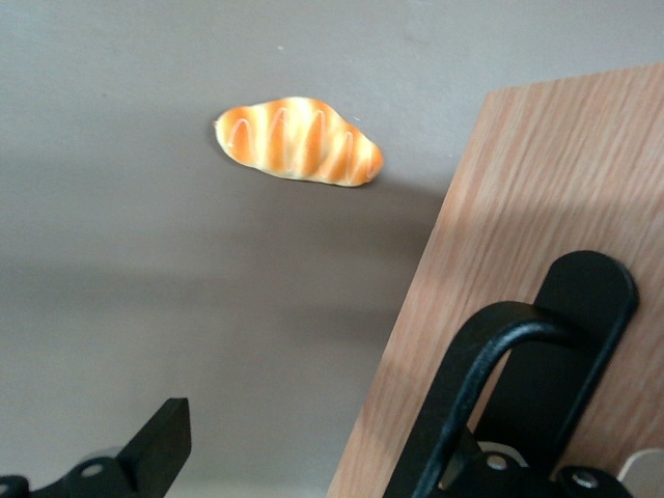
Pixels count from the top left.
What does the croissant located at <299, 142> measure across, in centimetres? 6.1
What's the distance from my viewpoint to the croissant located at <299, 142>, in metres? 0.298
